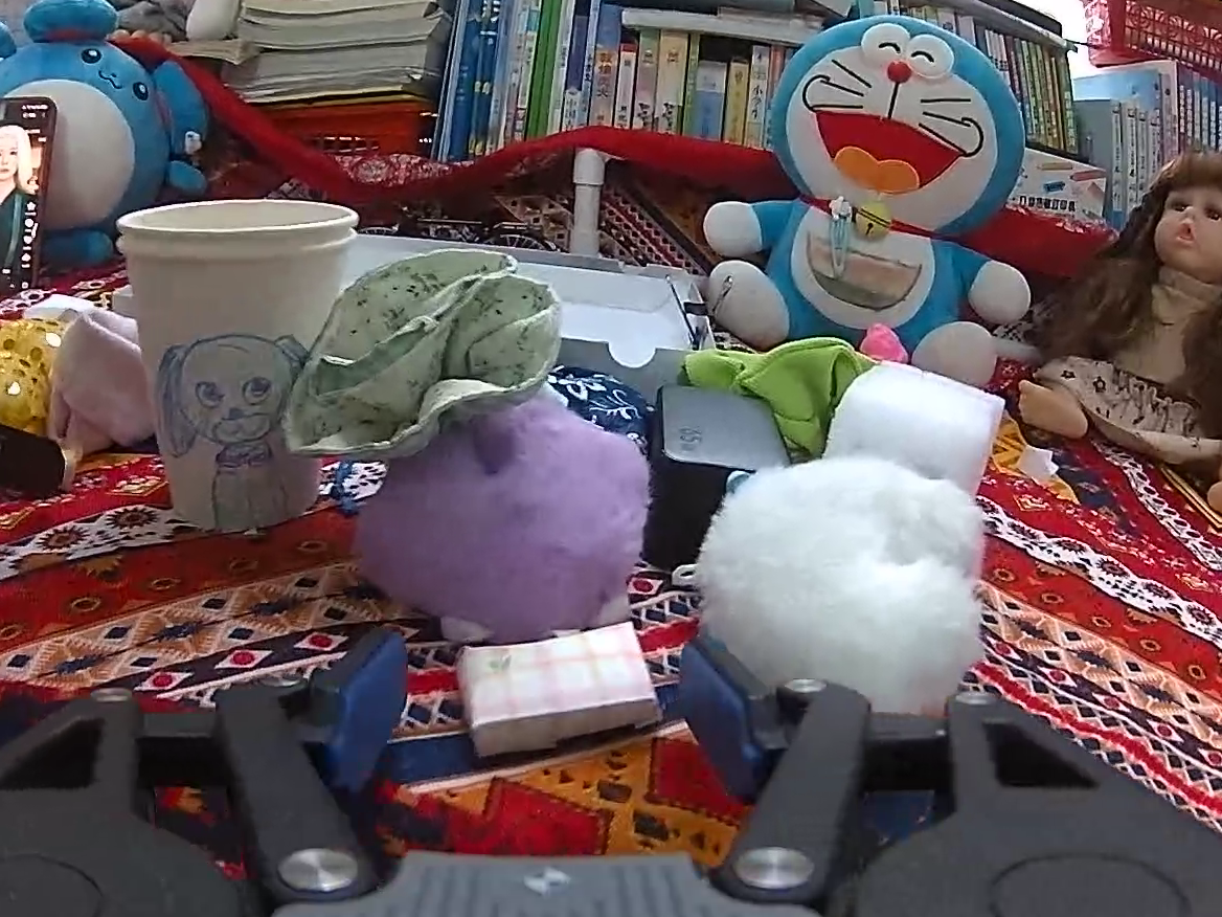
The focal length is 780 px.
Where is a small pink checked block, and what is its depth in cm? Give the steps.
Location: (557, 687)
Edges: (462, 706), (649, 675)
Apparent span = √((649 − 462)² + (706 − 675)²) = 190 px
Real span ≈ 4.2 cm
Distance from the camera = focal length × real span / apparent span = 780 × 4.2 / 190 = 17.2 cm
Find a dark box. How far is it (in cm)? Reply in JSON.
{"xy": [706, 462], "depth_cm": 22.7}
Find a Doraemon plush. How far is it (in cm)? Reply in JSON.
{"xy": [884, 179], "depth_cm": 43.0}
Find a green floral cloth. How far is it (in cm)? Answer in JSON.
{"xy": [424, 357], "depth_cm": 20.8}
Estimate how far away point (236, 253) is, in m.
0.195
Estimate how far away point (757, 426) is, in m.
0.255
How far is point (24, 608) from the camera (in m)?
0.180
